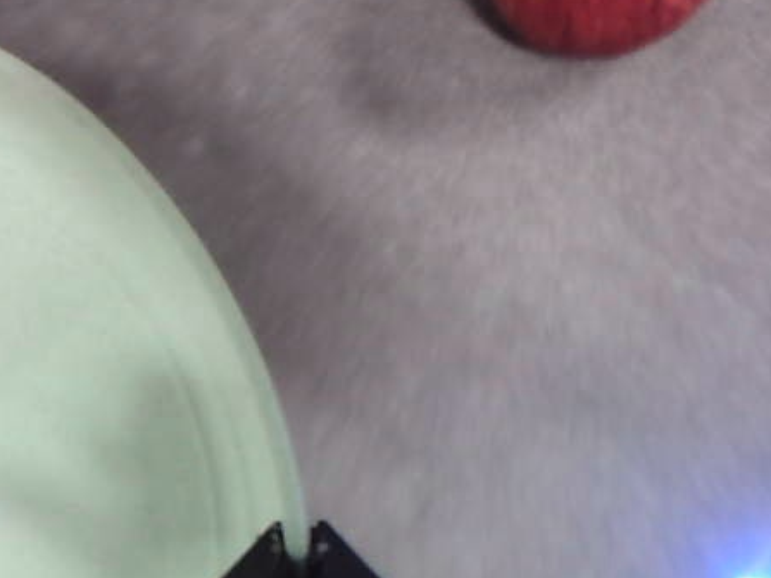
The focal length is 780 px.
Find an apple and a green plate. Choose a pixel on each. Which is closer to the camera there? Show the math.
Apple: pixel (564, 14), depth ≈ 22.2 cm
Green plate: pixel (12, 437), depth ≈ 16.7 cm
Comparison: 16.7 < 22.2
Closer: green plate
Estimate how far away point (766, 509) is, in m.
0.231
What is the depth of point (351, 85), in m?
0.266
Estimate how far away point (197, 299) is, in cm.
14.3
